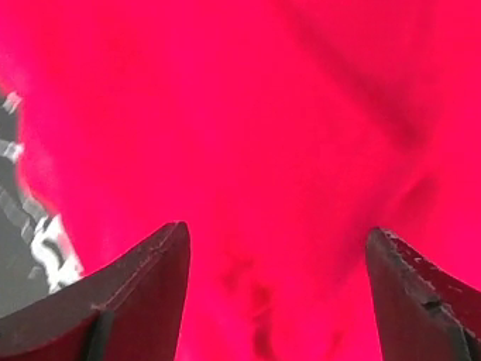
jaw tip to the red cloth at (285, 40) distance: 5.7 cm.
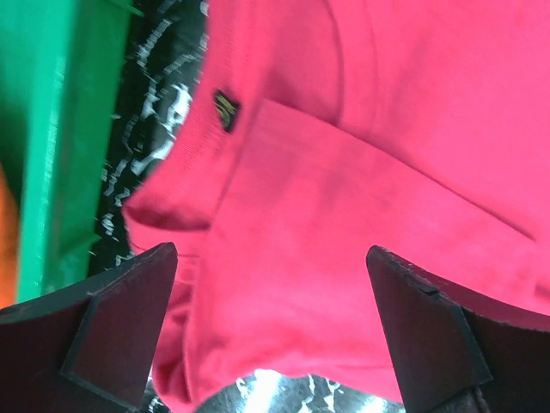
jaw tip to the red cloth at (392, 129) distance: 8.9 cm.
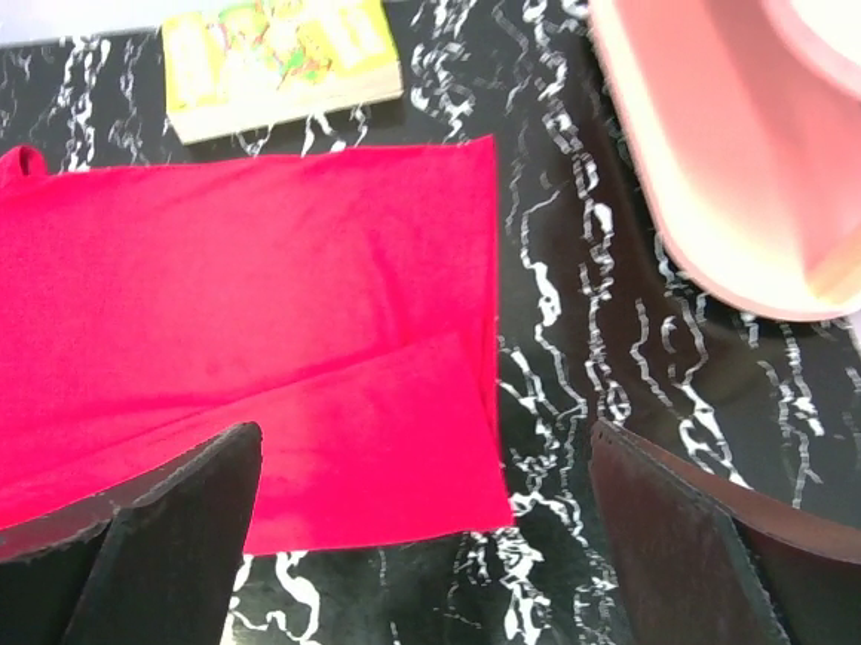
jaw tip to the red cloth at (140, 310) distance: 36.0 cm.
